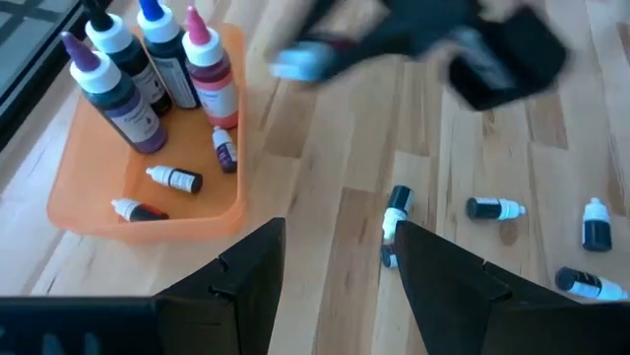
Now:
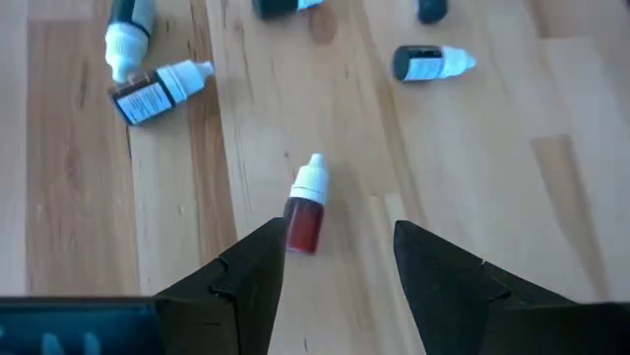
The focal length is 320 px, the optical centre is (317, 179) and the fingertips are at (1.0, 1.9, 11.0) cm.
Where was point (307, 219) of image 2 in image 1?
out of view
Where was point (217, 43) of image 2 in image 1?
[439, 228]
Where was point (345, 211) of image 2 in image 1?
out of view
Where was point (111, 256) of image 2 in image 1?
[357, 341]
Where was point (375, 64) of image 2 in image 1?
[542, 271]
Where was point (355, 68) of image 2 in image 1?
[527, 270]
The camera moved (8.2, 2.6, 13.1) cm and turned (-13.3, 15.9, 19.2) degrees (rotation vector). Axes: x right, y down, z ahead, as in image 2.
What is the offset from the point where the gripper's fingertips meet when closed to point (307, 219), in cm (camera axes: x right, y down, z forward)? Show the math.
Match in image 1: out of view, so can't triangulate
Depth by eye ≈ 14.9 cm
Right of the camera = (x − centre x) × depth / focal length = (307 − 317) × 14.9 / 320 = -0.5 cm
Down from the camera = (y − centre y) × depth / focal length = (219 − 179) × 14.9 / 320 = 1.9 cm
Offset = (right, down, depth) − fingertips = (-0.5, 1.9, 14.9) − (1.0, 1.9, 11.0) = (-1.5, 0.0, 3.9) cm
Would closing now pinch that exact spot? no
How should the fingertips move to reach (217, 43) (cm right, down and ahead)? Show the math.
Match in image 1: (439, 228)
Lens distortion: small
Without the rotation = (439, 228) rotated by (13.3, -15.9, -19.2) degrees = (343, 127)
Shift in x = 343 − 217 = 126 px
Pixels from centre = 343 − 317 = 26 px
Depth = (focal length × move right − pixels from centre × move ahead) / shift = (320 × 8.2 − 26 × 13.1) / 126 = (2624 − 340.6) / 126 = 2283.4 / 126 = 18.1 cm
Right of the camera = (x − centre x) × depth / focal length = (217 − 317) × 18.1 / 320 = -5.7 cm
Down from the camera = (y − centre y) × depth / focal length = (43 − 179) × 18.1 / 320 = -7.7 cm
Offset = (right, down, depth) − fingertips = (-5.7, -7.7, 18.1) − (1.0, 1.9, 11.0) = (-6.7, -9.6, 7.1) cm
Would closing now pinch that exact spot? no
